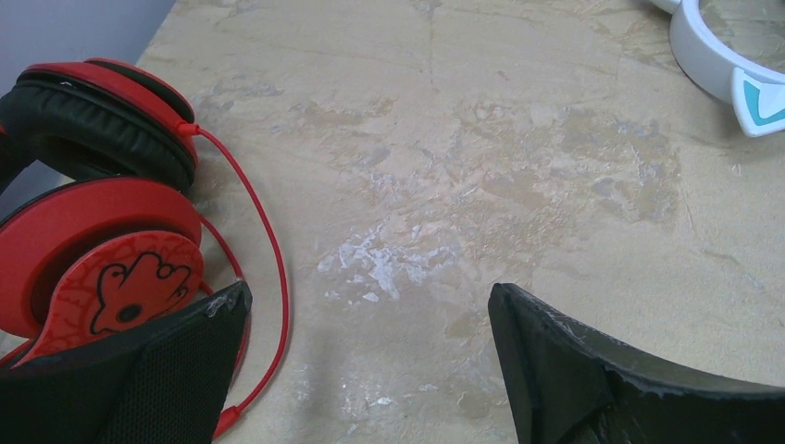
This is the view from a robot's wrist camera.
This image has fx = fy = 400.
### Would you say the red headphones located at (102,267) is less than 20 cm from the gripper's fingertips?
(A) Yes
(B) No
A

